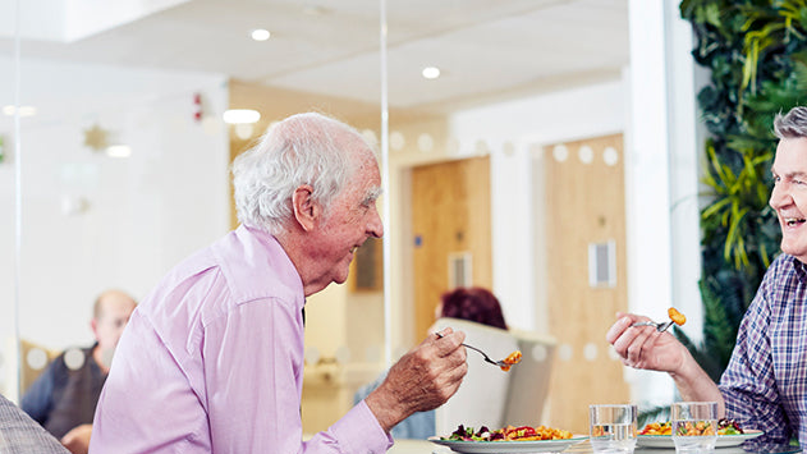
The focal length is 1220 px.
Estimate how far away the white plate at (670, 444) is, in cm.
205.7
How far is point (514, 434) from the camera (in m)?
2.05
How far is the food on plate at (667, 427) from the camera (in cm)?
209.6
